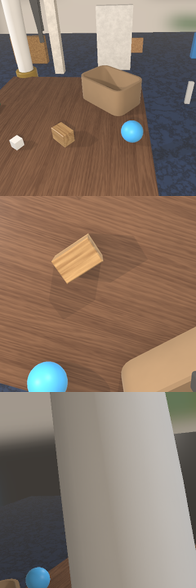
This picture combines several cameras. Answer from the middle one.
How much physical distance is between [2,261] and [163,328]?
239 mm

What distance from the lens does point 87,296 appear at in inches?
15.25

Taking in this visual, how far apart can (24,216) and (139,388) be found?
0.847ft

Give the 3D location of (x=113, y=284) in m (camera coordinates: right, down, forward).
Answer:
(0.020, -0.012, 0.383)

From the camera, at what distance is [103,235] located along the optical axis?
36.1 centimetres

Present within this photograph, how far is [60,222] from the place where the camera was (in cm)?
35.5

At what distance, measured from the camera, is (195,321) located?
40.2 centimetres

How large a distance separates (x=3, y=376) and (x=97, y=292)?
0.645 feet

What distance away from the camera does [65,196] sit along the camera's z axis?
0.345m

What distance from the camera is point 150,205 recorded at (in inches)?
13.79

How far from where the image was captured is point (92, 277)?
37.9 centimetres

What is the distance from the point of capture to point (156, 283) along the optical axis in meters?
0.383

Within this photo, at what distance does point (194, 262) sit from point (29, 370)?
281mm

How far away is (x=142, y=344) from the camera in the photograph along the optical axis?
41.2 centimetres

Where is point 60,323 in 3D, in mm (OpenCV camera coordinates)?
(-53, 41, 400)

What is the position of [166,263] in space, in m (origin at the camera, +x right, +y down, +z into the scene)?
(0.089, -0.040, 0.374)
